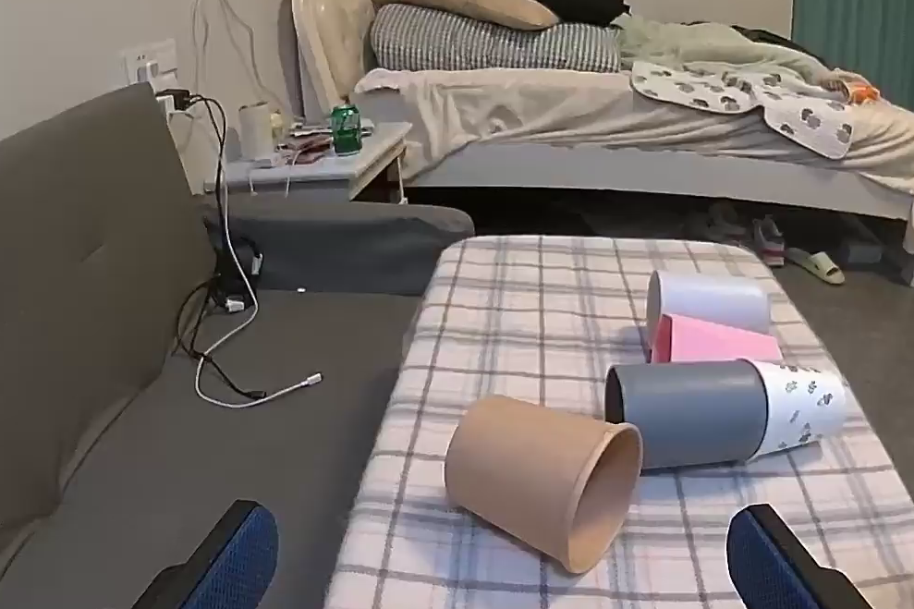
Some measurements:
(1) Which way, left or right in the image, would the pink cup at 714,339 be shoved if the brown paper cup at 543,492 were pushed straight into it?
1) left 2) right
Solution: 2
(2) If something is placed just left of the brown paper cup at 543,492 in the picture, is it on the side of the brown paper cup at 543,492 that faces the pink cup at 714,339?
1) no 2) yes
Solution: 1
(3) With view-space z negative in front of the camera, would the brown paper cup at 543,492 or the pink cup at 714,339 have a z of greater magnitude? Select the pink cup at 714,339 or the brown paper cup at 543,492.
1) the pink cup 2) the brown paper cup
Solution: 1
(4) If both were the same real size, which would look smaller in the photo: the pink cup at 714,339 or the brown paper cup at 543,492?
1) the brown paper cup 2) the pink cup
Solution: 2
